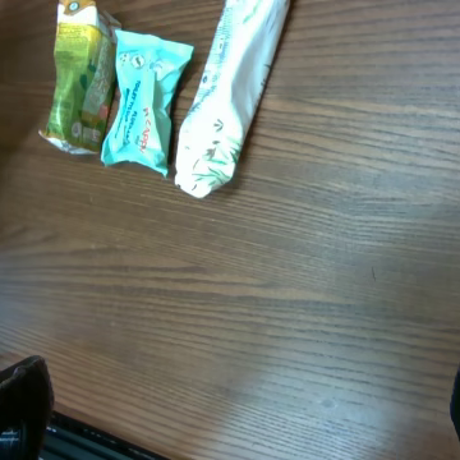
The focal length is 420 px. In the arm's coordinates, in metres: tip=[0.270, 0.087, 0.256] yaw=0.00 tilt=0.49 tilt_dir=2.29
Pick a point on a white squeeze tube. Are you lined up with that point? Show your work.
White squeeze tube: pixel (251, 23)
Going straight down, the gripper lands at: (357, 250)
Gap right in the picture ≈ -0.082 m
Gap up in the picture ≈ 0.183 m
Picture right, in the arm's axes = (cos(yaw), sin(yaw)) = (cos(0.00), sin(0.00)) = (1.000, 0.000)
Picture up, in the arm's axes = (-sin(yaw), cos(yaw)) = (0.000, 1.000)
Move = gap right × picture right + gap up × picture up = -0.082 × (1.000, 0.000) + 0.183 × (0.000, 1.000) = (-0.082, 0.183) m
Target = tip + move = (0.270, 0.087) + (-0.082, 0.183) = (0.188, 0.270) m
Distance to move = √((-0.082)² + 0.183²) = 0.201 m
Lined up (within 0.02 m)? 0.201 ≥ 0.02, so no
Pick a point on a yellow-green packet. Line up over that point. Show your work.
Yellow-green packet: pixel (87, 26)
Going straight down, the gripper lands at: (357, 250)
Gap right in the picture ≈ -0.229 m
Gap up in the picture ≈ 0.195 m
Picture right, in the arm's axes = (cos(yaw), sin(yaw)) = (cos(0.00), sin(0.00)) = (1.000, 0.000)
Picture up, in the arm's axes = (-sin(yaw), cos(yaw)) = (0.000, 1.000)
Move = gap right × picture right + gap up × picture up = -0.229 × (1.000, 0.000) + 0.195 × (0.000, 1.000) = (-0.229, 0.195) m
Target = tip + move = (0.270, 0.087) + (-0.229, 0.195) = (0.041, 0.282) m
Distance to move = √((-0.229)² + 0.195²) = 0.301 m
Lined up before moving (within 0.02 m)? 0.301 ≥ 0.02, so no
